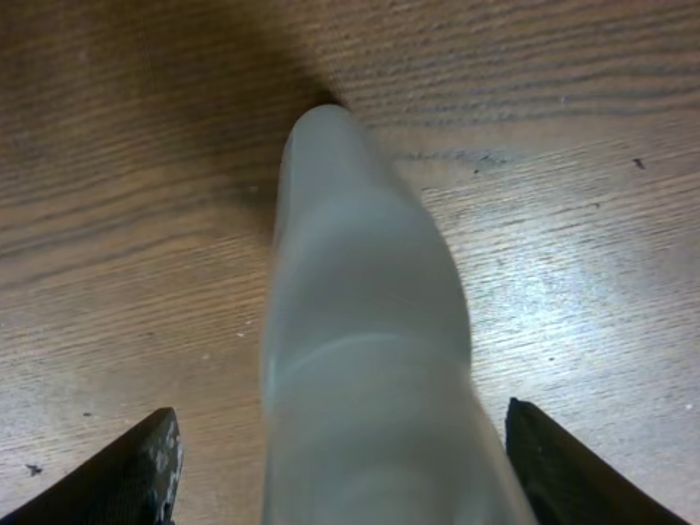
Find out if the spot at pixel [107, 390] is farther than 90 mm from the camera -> Yes
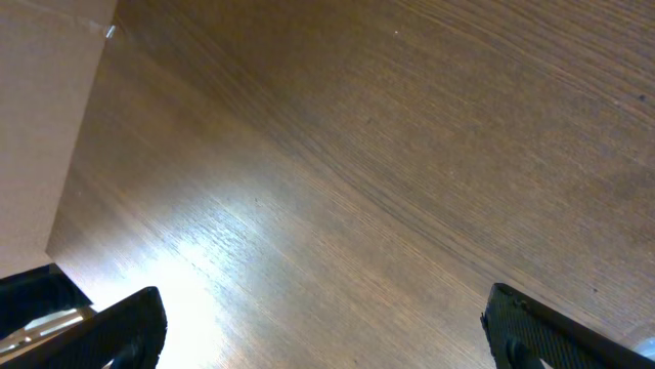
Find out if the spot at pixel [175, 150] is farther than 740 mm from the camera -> No
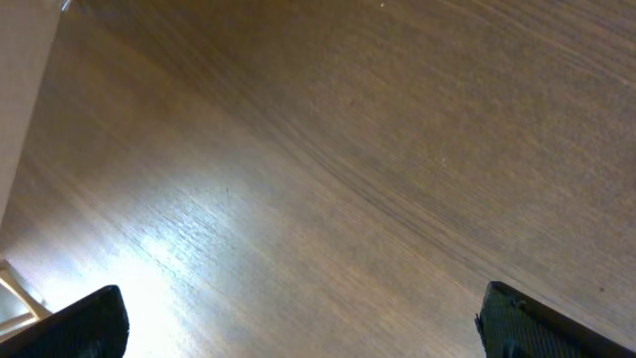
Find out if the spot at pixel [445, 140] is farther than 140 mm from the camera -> Yes
